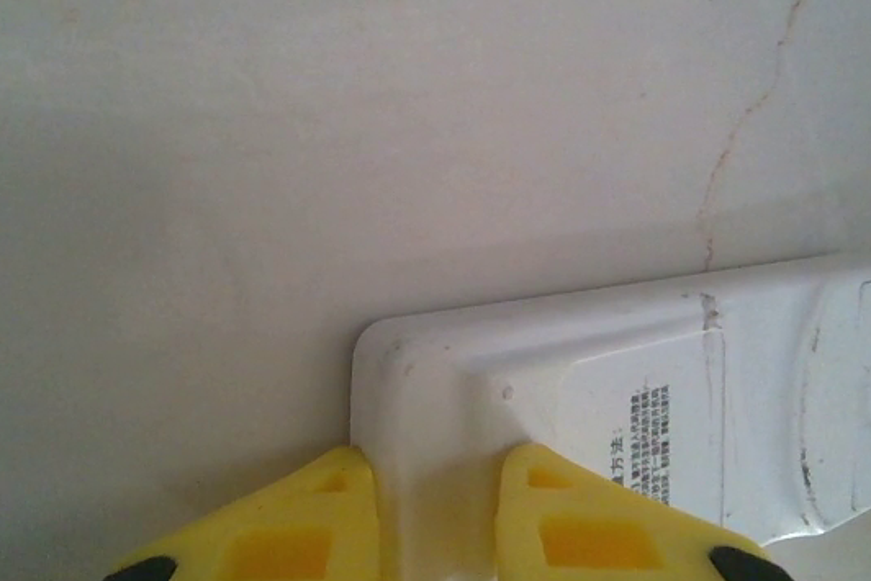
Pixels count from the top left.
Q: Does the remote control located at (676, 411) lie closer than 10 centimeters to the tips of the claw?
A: yes
